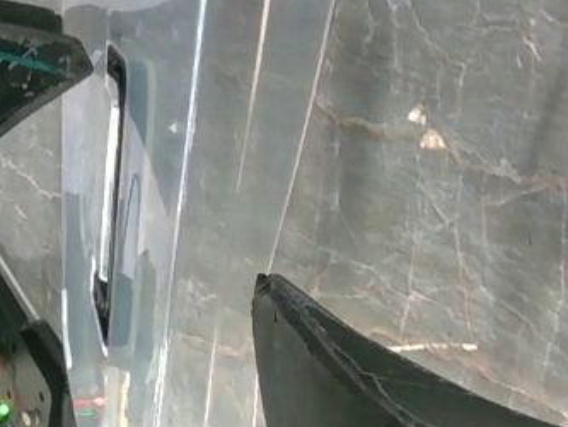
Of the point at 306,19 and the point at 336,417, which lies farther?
the point at 306,19

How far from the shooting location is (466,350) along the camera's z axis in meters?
0.19

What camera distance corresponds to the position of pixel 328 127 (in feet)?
0.69

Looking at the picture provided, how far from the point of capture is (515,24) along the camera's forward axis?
0.17m

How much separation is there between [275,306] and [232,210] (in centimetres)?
12.5

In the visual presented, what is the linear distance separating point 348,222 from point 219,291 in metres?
0.07

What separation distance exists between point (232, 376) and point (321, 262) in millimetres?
68

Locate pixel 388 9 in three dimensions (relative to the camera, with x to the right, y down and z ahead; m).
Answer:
(0.024, -0.050, 0.188)

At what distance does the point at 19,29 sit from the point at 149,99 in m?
0.07

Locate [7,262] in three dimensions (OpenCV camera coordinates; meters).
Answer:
(-0.167, 0.030, 0.426)

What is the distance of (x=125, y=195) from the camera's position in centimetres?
30.2

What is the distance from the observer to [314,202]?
0.720 feet

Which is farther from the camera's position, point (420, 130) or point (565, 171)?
point (420, 130)

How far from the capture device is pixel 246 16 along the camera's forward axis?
0.744ft

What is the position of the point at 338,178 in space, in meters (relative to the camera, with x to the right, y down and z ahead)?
(0.014, -0.010, 0.210)

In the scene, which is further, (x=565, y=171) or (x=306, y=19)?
(x=306, y=19)

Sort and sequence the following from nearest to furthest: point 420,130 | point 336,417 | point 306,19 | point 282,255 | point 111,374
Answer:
1. point 336,417
2. point 420,130
3. point 306,19
4. point 282,255
5. point 111,374

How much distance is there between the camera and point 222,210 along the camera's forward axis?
0.25 metres

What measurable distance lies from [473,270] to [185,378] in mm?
143

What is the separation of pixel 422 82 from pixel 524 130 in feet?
0.09

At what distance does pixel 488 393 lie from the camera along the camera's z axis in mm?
187

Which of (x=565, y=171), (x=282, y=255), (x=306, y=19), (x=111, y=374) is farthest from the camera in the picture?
(x=111, y=374)

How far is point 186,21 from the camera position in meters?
0.25
